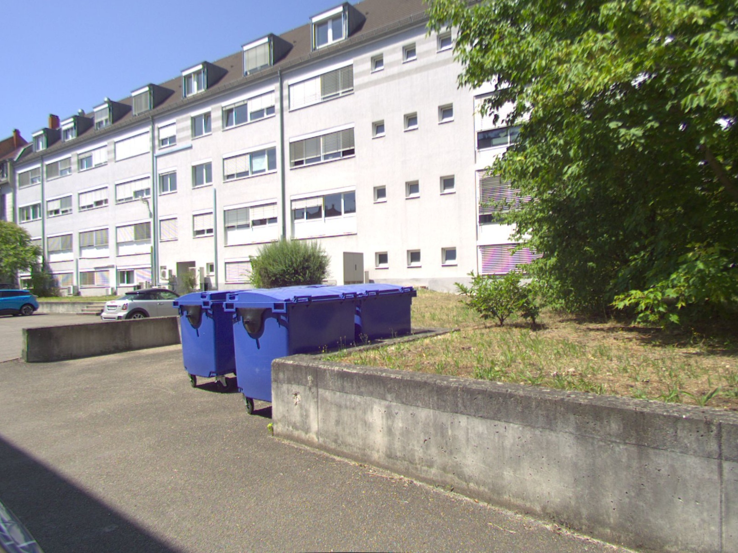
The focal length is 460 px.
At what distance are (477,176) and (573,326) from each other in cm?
1413

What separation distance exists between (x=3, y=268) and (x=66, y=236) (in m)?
4.88

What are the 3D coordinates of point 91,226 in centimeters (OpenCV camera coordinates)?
(-2152, -380, 3499)

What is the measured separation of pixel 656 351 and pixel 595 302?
343cm

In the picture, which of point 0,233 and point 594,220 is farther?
point 0,233

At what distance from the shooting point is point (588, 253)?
6714 millimetres

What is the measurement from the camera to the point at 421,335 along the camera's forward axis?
6139 mm

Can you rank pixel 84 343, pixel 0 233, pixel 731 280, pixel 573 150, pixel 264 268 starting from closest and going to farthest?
pixel 731 280
pixel 573 150
pixel 84 343
pixel 264 268
pixel 0 233

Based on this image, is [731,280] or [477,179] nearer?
[731,280]

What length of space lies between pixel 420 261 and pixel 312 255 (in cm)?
495

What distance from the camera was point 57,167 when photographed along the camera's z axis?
37973 millimetres

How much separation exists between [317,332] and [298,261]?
13.9 meters

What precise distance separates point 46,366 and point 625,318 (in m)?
10.0

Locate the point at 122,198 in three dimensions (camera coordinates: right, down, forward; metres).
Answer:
(-17.96, -5.50, 32.93)

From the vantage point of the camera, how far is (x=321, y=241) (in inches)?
930

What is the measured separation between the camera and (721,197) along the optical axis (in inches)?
223

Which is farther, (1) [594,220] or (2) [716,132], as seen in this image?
(1) [594,220]

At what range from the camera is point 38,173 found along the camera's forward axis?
131ft

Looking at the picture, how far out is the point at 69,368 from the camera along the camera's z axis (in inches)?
322

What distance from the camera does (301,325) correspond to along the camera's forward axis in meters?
4.56

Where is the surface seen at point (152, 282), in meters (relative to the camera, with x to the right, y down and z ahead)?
(-14.74, 0.38, 30.89)

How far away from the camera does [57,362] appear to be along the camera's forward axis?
28.7ft

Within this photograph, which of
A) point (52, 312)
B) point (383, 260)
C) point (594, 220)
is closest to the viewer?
point (594, 220)
